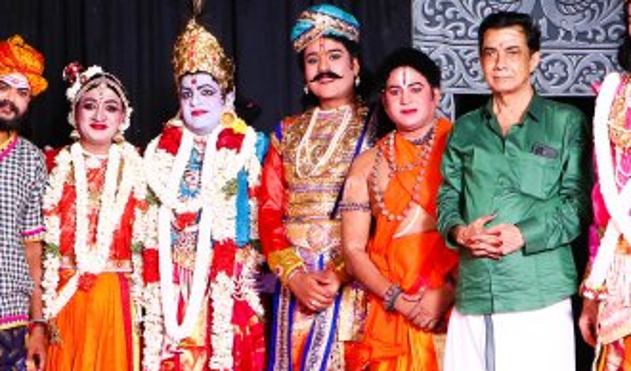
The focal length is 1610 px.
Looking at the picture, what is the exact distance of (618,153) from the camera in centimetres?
537

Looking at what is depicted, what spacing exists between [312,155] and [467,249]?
2.78ft

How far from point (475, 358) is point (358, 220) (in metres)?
0.71

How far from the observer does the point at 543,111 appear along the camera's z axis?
557 centimetres

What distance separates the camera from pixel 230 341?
598 centimetres

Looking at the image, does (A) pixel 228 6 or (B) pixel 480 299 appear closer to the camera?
(B) pixel 480 299

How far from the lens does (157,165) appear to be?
20.3 feet

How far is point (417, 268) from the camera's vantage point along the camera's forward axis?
5.81m

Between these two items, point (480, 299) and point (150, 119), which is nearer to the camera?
point (480, 299)

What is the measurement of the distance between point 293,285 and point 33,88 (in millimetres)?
1338

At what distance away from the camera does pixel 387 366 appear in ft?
18.9

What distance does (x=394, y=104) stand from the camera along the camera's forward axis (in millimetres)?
5870

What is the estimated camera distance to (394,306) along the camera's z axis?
5.73 metres

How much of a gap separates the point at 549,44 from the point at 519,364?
2.08 m

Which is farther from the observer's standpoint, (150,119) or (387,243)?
(150,119)

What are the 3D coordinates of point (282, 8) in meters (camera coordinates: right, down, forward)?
(-0.15, -0.78, 7.13)

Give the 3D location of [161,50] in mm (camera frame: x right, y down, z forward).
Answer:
(-680, -597, 7115)

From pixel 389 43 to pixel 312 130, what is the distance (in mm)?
1066

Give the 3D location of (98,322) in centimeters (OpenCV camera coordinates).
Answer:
(-82, 52, 606)

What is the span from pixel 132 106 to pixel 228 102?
2.77ft

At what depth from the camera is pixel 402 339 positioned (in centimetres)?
576
